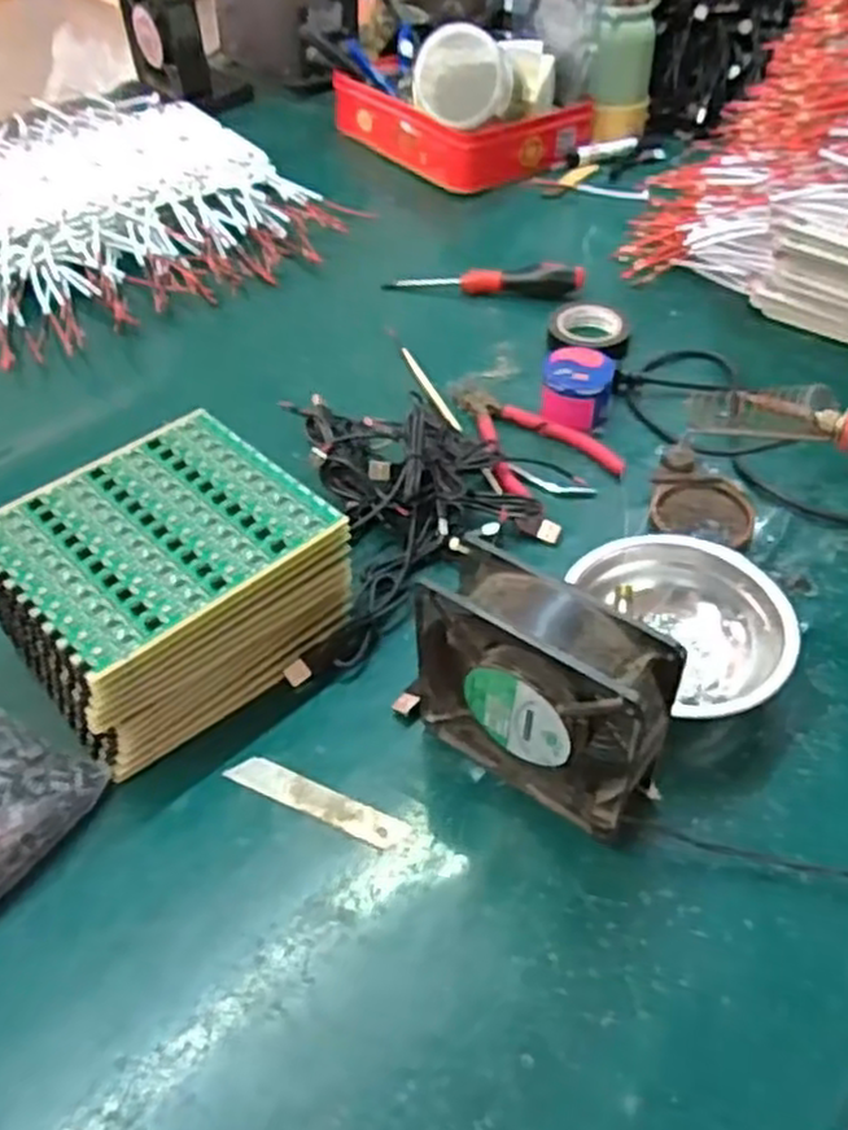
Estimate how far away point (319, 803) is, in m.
0.449
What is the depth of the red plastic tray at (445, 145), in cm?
97.8
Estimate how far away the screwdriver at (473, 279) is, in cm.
79.0
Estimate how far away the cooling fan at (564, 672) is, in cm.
42.5
